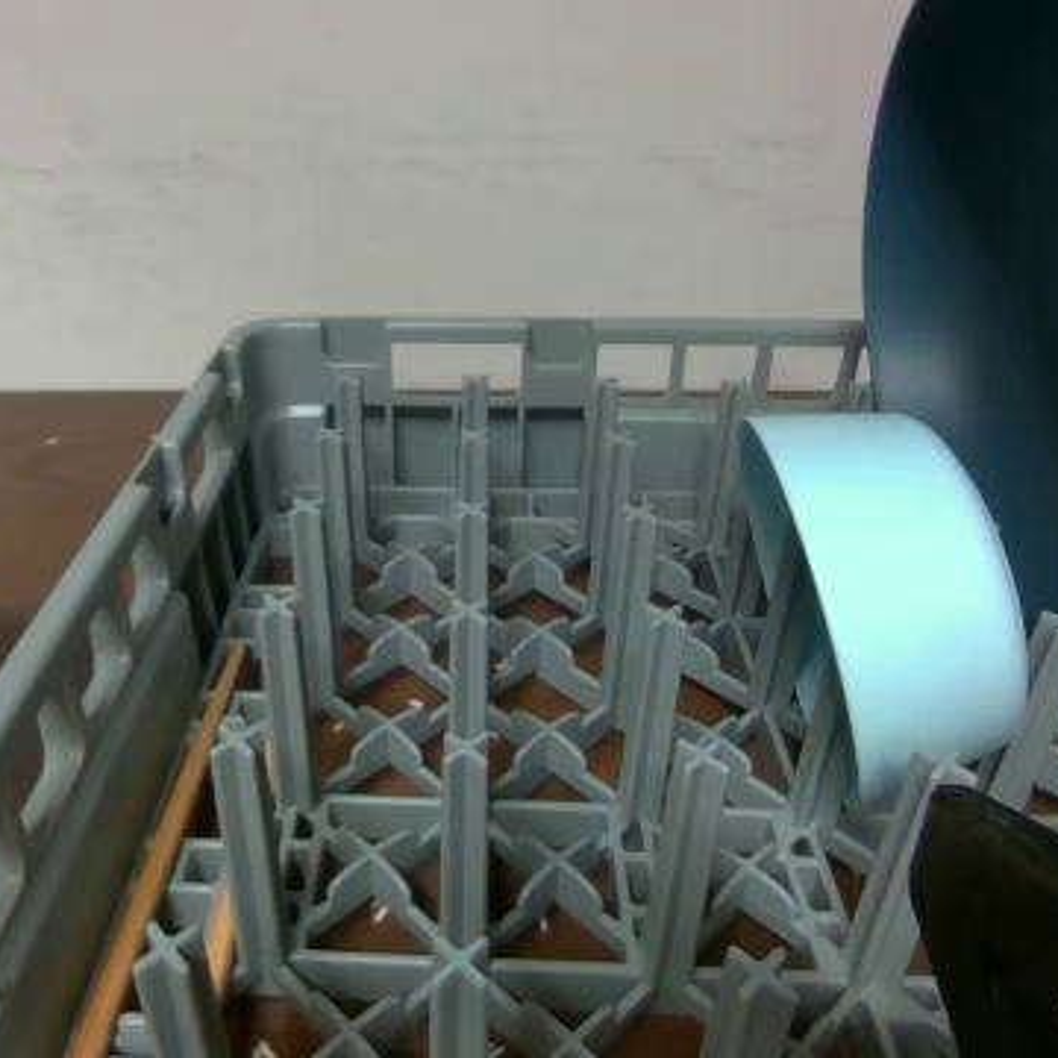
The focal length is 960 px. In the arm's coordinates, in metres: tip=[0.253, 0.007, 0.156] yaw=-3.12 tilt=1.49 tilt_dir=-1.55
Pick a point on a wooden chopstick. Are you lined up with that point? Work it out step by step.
Wooden chopstick: pixel (160, 880)
Going straight down, the gripper lands: below the picture
Error right in the picture ≈ -0.082 m
Error up in the picture ≈ 0.123 m
Picture right, in the arm's axes = (cos(yaw), sin(yaw)) = (cos(-3.12), sin(-3.12)) = (-1.000, -0.022)
Picture up, in the arm's axes = (-sin(yaw), cos(yaw)) = (0.022, -1.000)
Move = error right · picture right + error up · picture up = -0.082 · (-1.000, -0.022) + 0.123 · (0.022, -1.000) = (0.085, -0.121) m
Target = tip + move = (0.253, 0.007) + (0.085, -0.121) = (0.338, -0.114) m
Distance to move = √(0.085² + (-0.121)²) = 0.148 m
Lined up (within 0.02 m)? 0.148 ≥ 0.02, so no
